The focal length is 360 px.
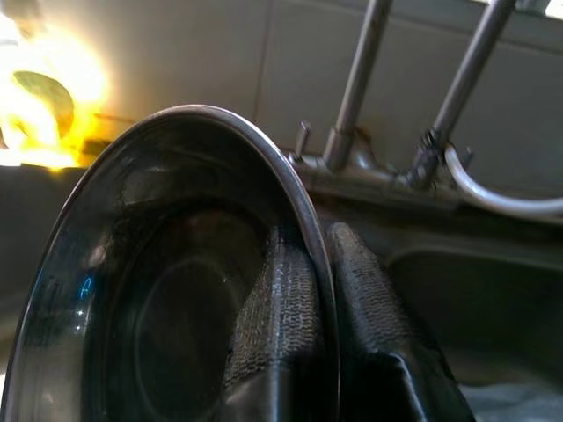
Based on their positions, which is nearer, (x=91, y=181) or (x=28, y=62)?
(x=91, y=181)

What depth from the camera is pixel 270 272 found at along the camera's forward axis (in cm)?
7.3

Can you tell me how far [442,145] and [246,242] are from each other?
243 millimetres

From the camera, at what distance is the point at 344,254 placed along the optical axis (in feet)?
0.256

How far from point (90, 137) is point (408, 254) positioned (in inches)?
14.03

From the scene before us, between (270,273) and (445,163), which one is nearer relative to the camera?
(270,273)

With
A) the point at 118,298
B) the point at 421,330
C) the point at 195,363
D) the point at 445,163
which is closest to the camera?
the point at 421,330

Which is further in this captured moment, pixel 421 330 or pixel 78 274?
pixel 78 274

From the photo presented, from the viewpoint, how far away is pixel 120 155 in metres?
0.151

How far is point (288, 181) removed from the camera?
89mm

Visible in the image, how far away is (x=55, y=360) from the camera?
16.4 centimetres

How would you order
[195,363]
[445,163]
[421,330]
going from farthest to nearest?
[445,163] → [195,363] → [421,330]

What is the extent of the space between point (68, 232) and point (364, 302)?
15.4 cm

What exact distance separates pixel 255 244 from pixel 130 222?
71mm

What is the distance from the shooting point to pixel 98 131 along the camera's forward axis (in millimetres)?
393

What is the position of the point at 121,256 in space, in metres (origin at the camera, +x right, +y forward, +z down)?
(-0.079, 0.177, 0.024)

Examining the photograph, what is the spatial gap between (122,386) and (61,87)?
291mm

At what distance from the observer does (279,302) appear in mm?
65

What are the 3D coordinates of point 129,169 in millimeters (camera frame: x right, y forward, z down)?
(-67, 156, -17)

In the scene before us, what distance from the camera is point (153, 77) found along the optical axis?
0.381 m

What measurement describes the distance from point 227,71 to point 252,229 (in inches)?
10.88

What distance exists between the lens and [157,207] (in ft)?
0.550

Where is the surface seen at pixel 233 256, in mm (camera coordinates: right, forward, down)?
(-20, 146, 20)
